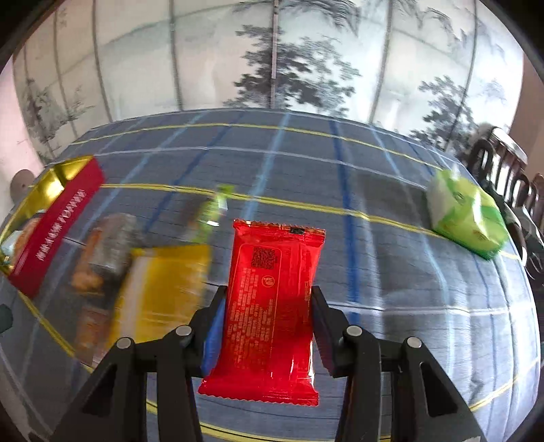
* **further back: the surface at (211, 263) or the surface at (255, 391):** the surface at (211, 263)
* **the surface at (355, 349) vs the surface at (130, 231) nearer:** the surface at (355, 349)
* **est. distance the surface at (130, 231) to the surface at (131, 203):** 9.3 centimeters
